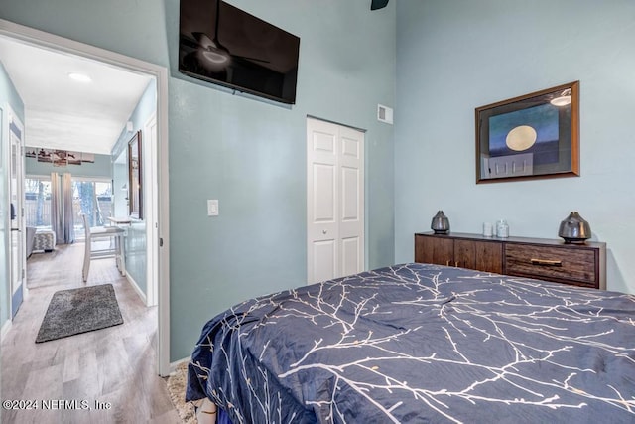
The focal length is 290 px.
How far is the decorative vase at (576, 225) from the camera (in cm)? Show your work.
Endpoints: (558, 230), (591, 231)
True size ≈ 24.3 cm
Size in pixels = √((591 - 558)² + (231 - 230)²) = 33 px
Depth = focal length · true size / size in pixels = 290 · 24.3 / 33 = 213.5 cm
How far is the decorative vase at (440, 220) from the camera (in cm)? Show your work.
Endpoints: (440, 209), (440, 234)
True size ≈ 24.6 cm
Size in pixels = 234 - 209 = 25 px
Depth = focal length · true size / size in pixels = 290 · 24.6 / 25 = 285.4 cm
